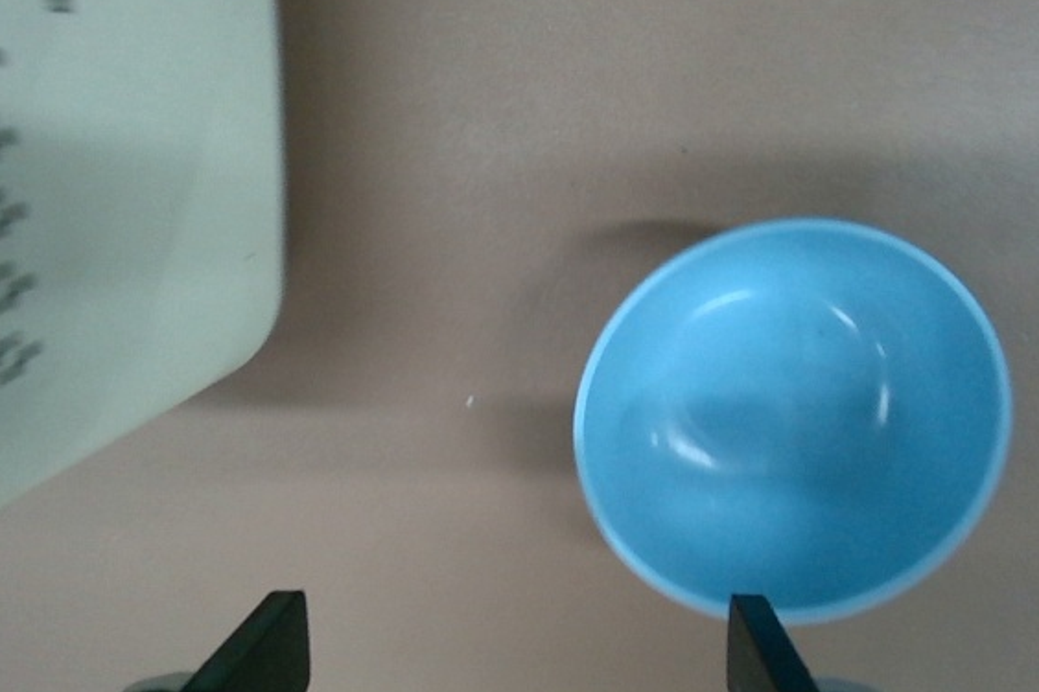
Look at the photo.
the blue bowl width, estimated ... 139 millimetres
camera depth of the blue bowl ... 266 millimetres
